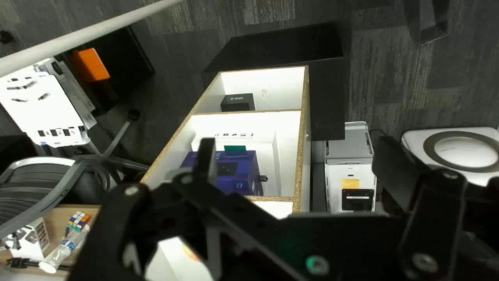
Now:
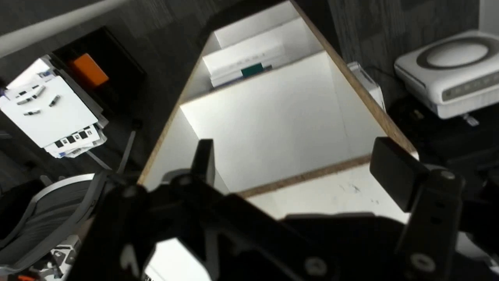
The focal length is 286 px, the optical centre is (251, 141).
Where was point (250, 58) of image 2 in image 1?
[235, 136]
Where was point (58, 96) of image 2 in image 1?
[47, 94]
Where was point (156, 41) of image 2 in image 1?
[171, 45]
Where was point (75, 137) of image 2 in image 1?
[58, 132]
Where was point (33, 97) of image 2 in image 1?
[23, 87]
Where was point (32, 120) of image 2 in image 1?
[19, 106]
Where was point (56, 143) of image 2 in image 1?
[39, 131]
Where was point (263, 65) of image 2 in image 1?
[245, 149]
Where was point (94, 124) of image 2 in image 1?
[79, 126]
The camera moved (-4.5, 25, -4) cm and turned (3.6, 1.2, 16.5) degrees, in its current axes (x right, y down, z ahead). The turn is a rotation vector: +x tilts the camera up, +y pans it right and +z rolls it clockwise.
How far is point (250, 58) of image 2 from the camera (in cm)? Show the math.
In image 1: (235, 136)
Lens distortion: small
Corrected for the turn = (235, 136) rotated by (-3.6, -1.2, -16.5) degrees = (231, 159)
Shift in y = 159 - 58 = 101 px
Pixels from centre = 159 - 141 = 18 px
Depth = (focal length · move down - pixels from centre · move ahead) / shift = (286 · 25 - 18 · (-4)) / 101 = (7150 - (-72)) / 101 = 7222 / 101 = 71.5 cm
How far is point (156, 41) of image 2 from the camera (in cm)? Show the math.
In image 1: (171, 45)
Lens distortion: small
Corrected for the turn = (171, 45) rotated by (-3.6, -1.2, -16.5) degrees = (145, 91)
Shift in y = 91 - 41 = 50 px
Pixels from centre = 91 - 141 = -50 px
Depth = (focal length · move down - pixels from centre · move ahead) / shift = (286 · 25 - (-50) · (-4)) / 50 = (7150 - 200) / 50 = 6950 / 50 = 139.0 cm
